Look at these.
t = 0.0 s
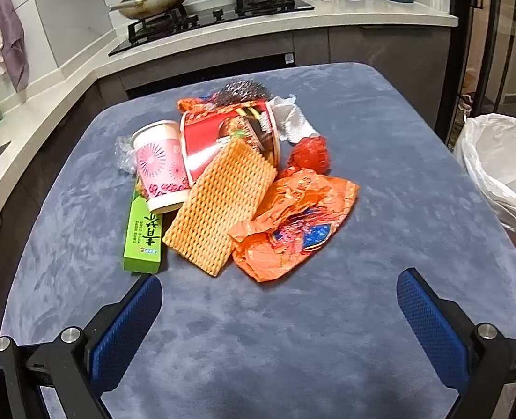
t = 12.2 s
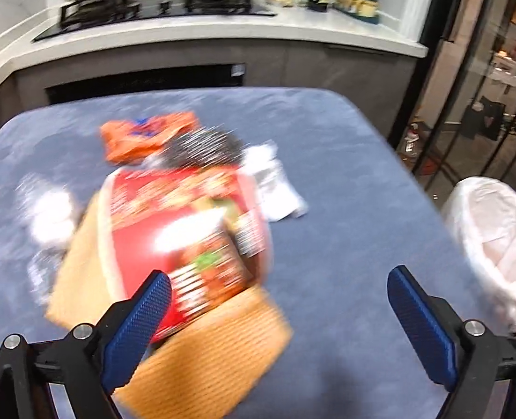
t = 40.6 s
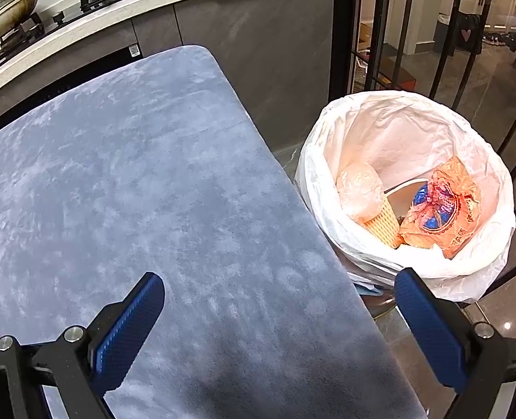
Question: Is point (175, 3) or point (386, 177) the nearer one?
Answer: Point (386, 177), it seems.

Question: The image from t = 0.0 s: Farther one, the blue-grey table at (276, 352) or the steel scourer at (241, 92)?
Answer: It would be the steel scourer.

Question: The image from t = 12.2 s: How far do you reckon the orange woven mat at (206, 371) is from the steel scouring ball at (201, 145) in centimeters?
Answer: Looks like 17.5 centimeters.

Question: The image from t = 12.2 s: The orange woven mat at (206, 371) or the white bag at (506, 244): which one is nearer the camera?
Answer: It's the orange woven mat.

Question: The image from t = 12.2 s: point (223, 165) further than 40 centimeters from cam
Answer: No

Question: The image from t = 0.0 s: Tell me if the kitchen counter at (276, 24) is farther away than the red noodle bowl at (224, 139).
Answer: Yes

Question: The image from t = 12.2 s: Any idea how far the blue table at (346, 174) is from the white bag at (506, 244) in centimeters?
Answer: They're about 39.8 centimeters apart.

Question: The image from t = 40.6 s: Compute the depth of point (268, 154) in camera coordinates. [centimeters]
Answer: Approximately 28.8 centimeters.

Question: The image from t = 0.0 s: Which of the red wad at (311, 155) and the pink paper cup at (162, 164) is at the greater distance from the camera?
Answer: The red wad, it's more distant.

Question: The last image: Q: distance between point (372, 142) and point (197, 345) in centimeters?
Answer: approx 34.0 centimeters

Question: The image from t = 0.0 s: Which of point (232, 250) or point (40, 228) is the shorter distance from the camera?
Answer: Point (232, 250) is nearer the lens.

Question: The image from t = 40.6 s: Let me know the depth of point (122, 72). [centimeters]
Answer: It's 42.6 centimeters away.

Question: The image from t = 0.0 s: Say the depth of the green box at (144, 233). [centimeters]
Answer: Roughly 29.5 centimeters from the viewpoint.

